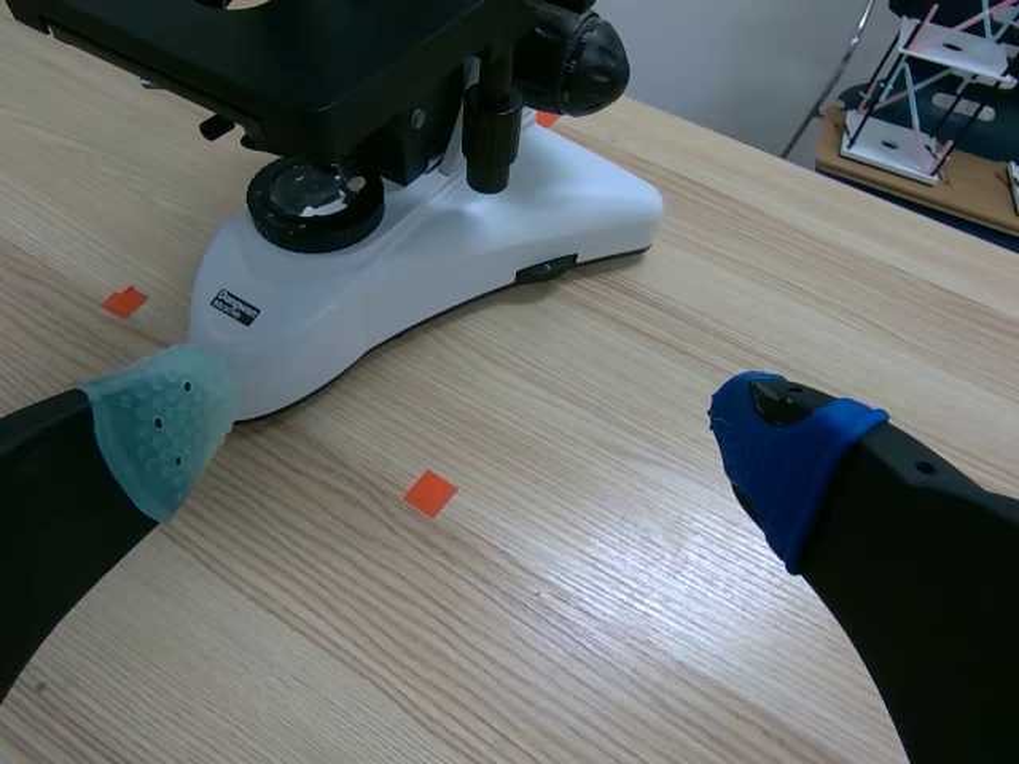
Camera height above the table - 29.1 cm.
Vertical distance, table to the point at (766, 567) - 0.0 cm.
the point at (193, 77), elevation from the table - 18.0 cm.
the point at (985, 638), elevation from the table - 22.8 cm.
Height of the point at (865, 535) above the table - 21.6 cm.
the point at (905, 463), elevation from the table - 22.6 cm.
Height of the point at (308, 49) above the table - 18.6 cm.
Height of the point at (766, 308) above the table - 0.0 cm.
